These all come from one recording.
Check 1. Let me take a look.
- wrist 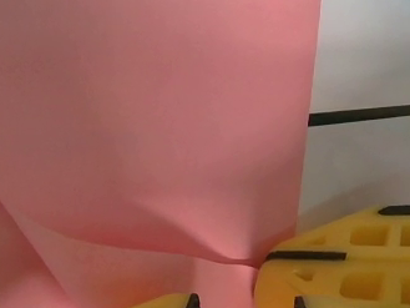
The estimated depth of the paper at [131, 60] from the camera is 4.6 inches.
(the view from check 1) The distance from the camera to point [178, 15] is 4.8 inches.
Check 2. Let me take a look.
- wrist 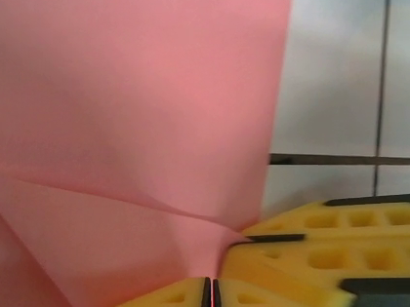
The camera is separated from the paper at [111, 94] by 3.7 inches.
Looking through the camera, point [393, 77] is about 7.4 inches away.
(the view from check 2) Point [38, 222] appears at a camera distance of 3.3 inches.
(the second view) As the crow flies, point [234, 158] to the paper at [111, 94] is 1.8 inches.
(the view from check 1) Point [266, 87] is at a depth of 5.5 inches.
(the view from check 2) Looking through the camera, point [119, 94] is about 3.7 inches away.
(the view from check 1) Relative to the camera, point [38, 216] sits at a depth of 4.3 inches.
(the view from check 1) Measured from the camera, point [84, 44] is 4.4 inches away.
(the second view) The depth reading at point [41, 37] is 3.2 inches.
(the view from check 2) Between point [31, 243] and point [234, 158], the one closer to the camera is point [31, 243].
